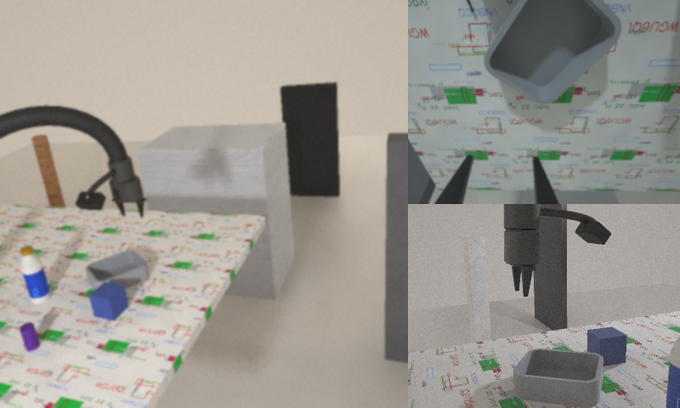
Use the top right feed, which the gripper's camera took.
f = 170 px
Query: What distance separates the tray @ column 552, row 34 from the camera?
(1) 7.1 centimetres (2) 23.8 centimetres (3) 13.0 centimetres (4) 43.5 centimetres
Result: 2
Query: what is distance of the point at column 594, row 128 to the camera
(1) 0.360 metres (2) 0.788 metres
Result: 1
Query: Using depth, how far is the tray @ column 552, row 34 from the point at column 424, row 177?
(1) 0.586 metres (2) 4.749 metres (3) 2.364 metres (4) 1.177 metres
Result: 4
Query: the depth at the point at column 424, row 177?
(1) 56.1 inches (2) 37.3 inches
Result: 2
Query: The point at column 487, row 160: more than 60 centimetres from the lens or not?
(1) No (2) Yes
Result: 1
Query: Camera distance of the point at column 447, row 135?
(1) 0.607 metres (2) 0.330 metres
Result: 2
